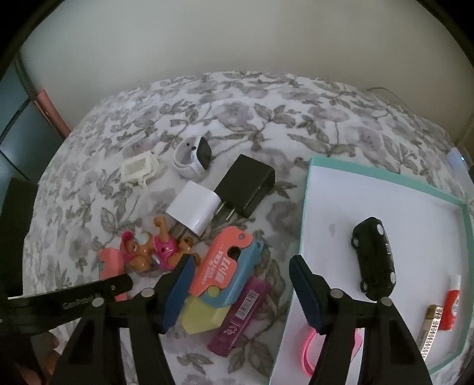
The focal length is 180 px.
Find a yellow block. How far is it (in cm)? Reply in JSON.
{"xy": [203, 317], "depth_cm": 13.3}
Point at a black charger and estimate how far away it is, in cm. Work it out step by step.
Location: (246, 185)
Edge pixels: (220, 221), (262, 162)
Span in pixels = sqrt((262 - 220)^2 + (221 - 162)^2) = 72 px
Actual span: about 7.3 cm
Distance = focal length * actual span / span in pixels = 180 * 7.3 / 72 = 18.2 cm
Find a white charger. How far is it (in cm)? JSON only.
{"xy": [194, 210], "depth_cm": 16.6}
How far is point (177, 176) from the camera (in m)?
0.222
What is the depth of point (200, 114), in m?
0.281
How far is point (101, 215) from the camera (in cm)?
21.6
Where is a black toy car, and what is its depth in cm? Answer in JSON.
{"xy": [375, 258], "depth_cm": 12.1}
